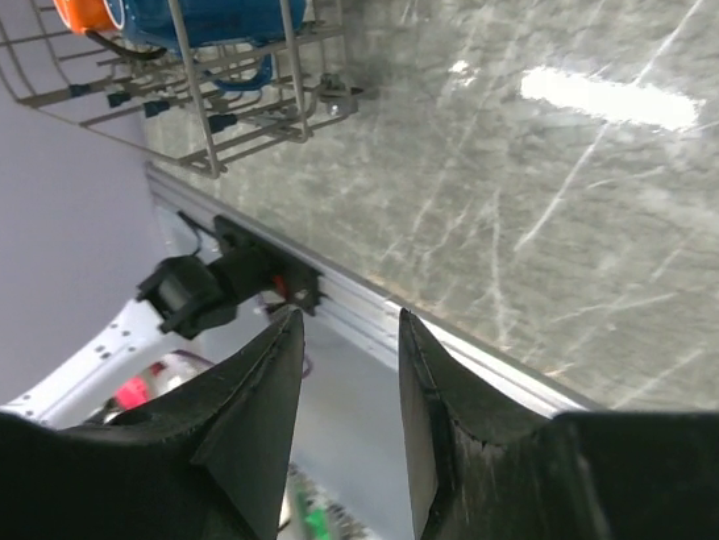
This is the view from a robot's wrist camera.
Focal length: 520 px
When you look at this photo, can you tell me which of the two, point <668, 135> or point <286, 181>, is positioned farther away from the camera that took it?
point <286, 181>
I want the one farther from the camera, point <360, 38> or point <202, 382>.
point <360, 38>
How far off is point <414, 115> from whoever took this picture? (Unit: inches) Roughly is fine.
about 15 inches
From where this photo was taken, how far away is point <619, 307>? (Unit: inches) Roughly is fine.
about 13 inches
